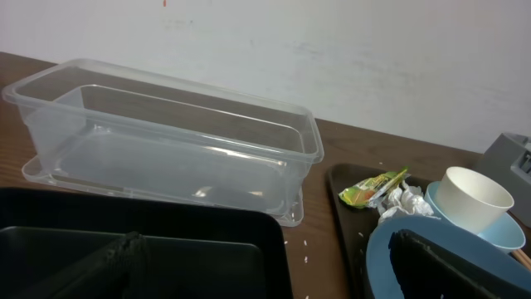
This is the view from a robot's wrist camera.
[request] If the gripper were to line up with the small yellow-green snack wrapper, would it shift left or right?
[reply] right
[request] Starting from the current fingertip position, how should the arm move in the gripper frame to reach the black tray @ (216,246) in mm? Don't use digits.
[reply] fifty-two millimetres to the left; one hundred forty millimetres down; one hundred thirty-five millimetres forward
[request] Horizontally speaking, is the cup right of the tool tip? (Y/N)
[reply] Y
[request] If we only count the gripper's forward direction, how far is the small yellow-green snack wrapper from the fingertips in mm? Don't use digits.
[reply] two hundred forty-four millimetres
